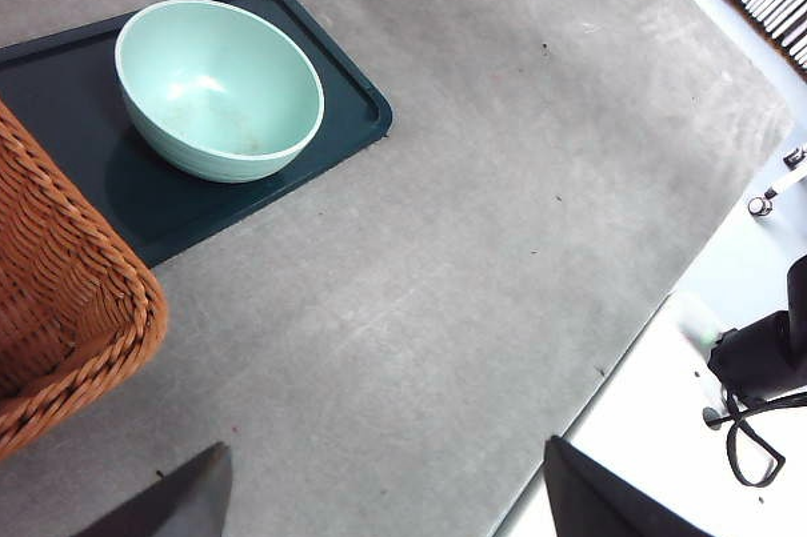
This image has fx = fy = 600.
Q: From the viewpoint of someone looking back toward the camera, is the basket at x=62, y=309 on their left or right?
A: right
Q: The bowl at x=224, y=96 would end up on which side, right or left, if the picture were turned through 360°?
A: left
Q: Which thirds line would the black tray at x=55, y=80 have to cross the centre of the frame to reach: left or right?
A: right
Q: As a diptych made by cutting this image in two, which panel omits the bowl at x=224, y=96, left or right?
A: right
